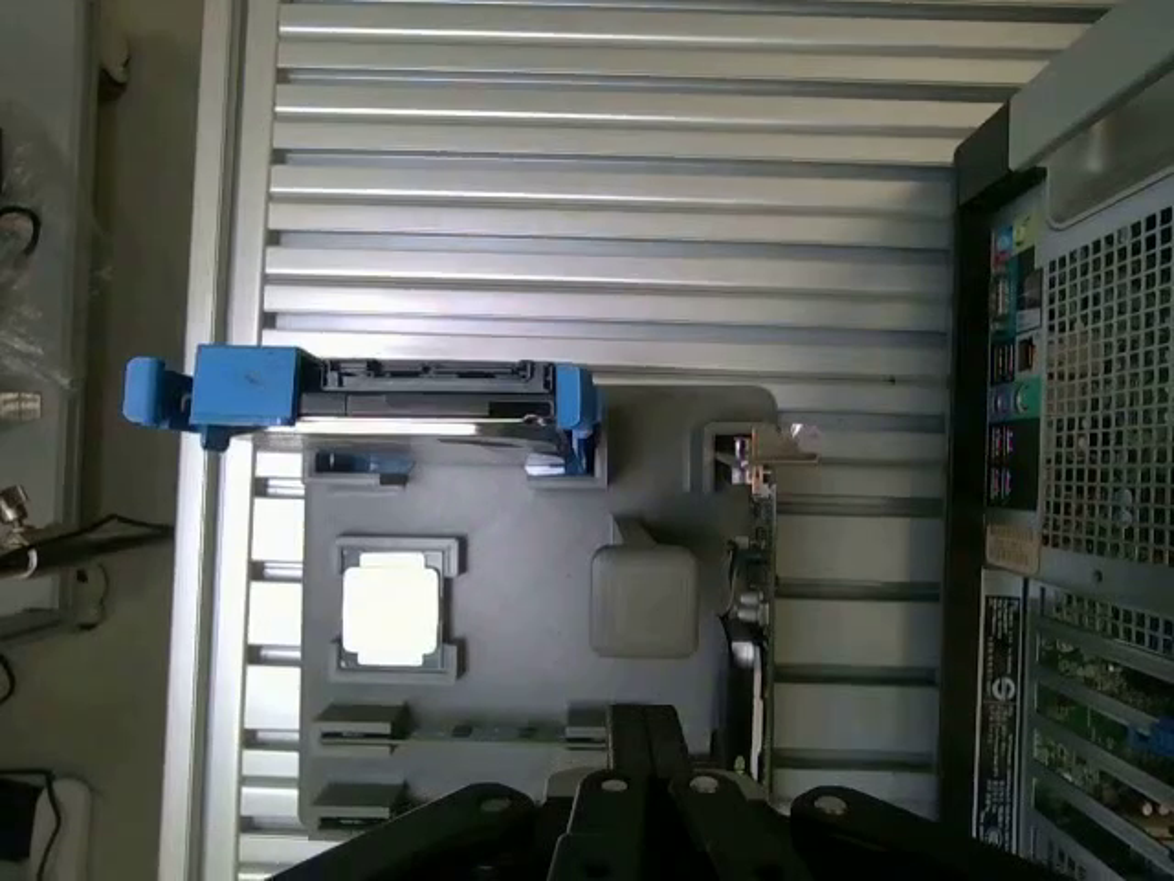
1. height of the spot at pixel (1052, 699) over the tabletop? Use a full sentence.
Measured up from the tabletop, the spot at pixel (1052, 699) is at 3.1 centimeters.
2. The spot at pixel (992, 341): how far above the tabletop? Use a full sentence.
Relative to the tabletop, the height of the spot at pixel (992, 341) is 2.1 centimeters.
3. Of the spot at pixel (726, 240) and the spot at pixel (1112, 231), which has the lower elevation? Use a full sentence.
Of the spot at pixel (726, 240) and the spot at pixel (1112, 231), the spot at pixel (726, 240) is lower.
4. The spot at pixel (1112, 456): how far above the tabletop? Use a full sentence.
The spot at pixel (1112, 456) is 9.2 centimeters above the tabletop.
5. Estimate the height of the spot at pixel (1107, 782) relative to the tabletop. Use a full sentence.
Measured up from the tabletop, the spot at pixel (1107, 782) is at 7.3 centimeters.
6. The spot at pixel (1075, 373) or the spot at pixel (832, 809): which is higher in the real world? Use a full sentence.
The one that's higher is the spot at pixel (832, 809).
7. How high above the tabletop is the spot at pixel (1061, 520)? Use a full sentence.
Relative to the tabletop, the height of the spot at pixel (1061, 520) is 6.7 centimeters.
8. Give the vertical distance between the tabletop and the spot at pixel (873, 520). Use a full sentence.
The spot at pixel (873, 520) is 0.0 centimeters above the tabletop.
